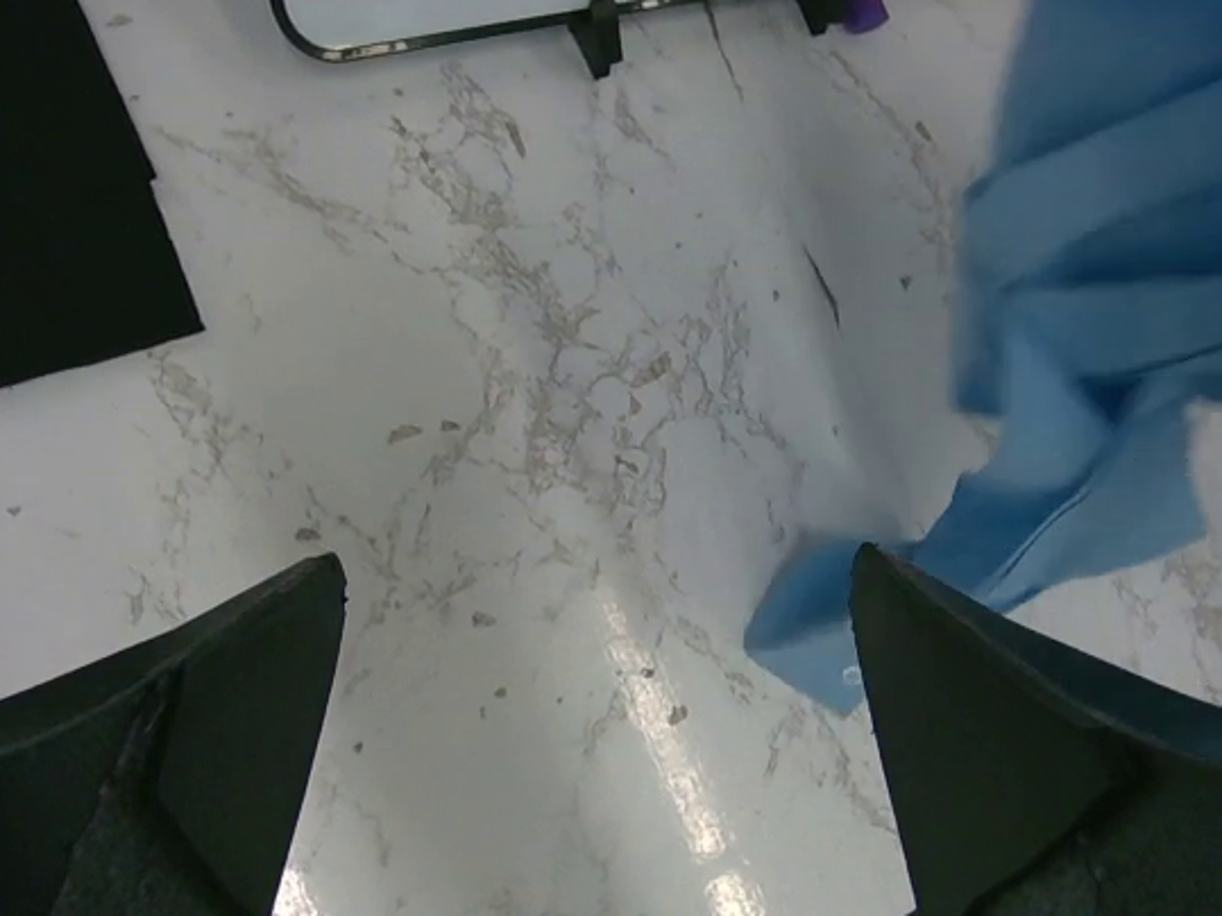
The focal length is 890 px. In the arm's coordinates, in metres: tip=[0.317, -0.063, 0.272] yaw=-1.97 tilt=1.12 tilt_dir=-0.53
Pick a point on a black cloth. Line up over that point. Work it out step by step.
Black cloth: at (1, 164)
Going straight down, the gripper lands at: (443, 629)
Offset right in the picture ≈ -0.192 m
Offset up in the picture ≈ 0.188 m
Picture right, in the arm's axes = (cos(yaw), sin(yaw)) = (cos(-1.97), sin(-1.97)) = (-0.389, -0.921)
Picture up, in the arm's axes = (-sin(yaw), cos(yaw)) = (0.921, -0.389)
Move = offset right × picture right + offset up × picture up = -0.192 × (-0.389, -0.921) + 0.188 × (0.921, -0.389) = (0.248, 0.104) m
Goal = tip + move = (0.317, -0.063) + (0.248, 0.104) = (0.565, 0.041) m
Distance to move = √(0.248² + 0.104²) = 0.269 m
Lined up to begin with (within 0.02 m)? 0.269 ≥ 0.02, so no
